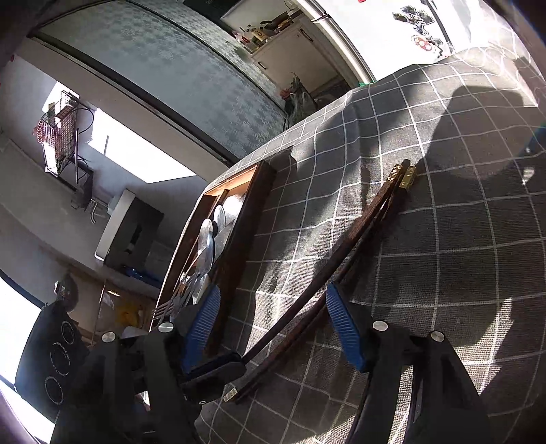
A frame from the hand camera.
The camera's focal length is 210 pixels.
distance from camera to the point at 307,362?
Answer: 12.5cm
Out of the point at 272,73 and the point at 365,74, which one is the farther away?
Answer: the point at 272,73
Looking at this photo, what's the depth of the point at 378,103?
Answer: 18.5cm
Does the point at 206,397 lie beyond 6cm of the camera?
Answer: yes
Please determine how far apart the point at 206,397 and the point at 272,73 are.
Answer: 214.3cm
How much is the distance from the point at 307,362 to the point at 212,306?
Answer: 8.0cm
